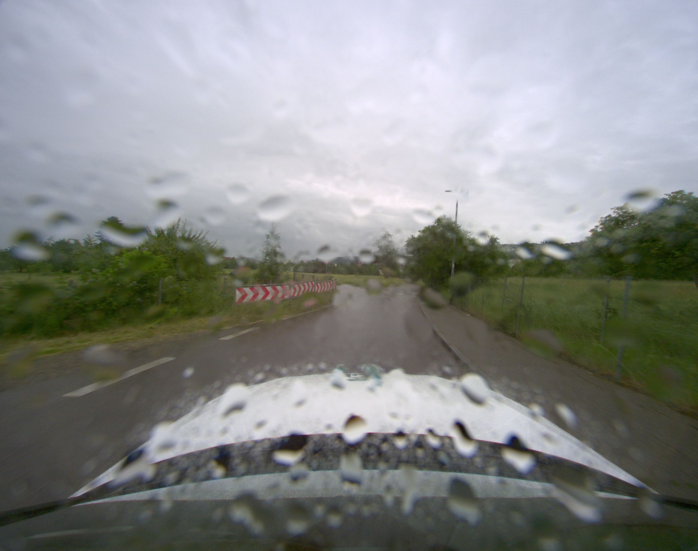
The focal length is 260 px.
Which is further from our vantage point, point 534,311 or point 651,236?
point 534,311

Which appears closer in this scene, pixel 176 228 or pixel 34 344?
pixel 34 344

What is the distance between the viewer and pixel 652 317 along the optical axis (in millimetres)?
5793

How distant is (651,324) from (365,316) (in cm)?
729

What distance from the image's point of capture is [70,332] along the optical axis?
6.36 metres

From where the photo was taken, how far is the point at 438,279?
20265 mm

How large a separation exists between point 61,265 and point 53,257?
165cm

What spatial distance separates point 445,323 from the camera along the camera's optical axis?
8.02 meters

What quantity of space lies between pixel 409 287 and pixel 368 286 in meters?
6.49

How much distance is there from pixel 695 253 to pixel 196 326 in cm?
1194

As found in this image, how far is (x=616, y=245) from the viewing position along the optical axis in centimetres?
644

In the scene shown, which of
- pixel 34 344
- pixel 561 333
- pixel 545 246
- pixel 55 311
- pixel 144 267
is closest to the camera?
pixel 561 333

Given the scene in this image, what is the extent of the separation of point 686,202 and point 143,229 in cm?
3327

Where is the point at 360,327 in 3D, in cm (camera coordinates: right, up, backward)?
(21, -158, -775)

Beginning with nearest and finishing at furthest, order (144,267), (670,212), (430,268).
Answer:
(670,212)
(144,267)
(430,268)

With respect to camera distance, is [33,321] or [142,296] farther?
[142,296]

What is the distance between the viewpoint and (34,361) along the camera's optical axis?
4682 mm

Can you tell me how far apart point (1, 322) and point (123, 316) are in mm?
2071

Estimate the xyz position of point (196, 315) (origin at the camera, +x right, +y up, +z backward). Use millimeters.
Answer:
(-5204, -1380, -8665)

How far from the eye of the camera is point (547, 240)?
50437 mm

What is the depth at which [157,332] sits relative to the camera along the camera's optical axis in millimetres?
6749

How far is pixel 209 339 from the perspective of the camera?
29.4 feet

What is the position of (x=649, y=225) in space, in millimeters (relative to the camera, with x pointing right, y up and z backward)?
(6497, 1060, -5737)
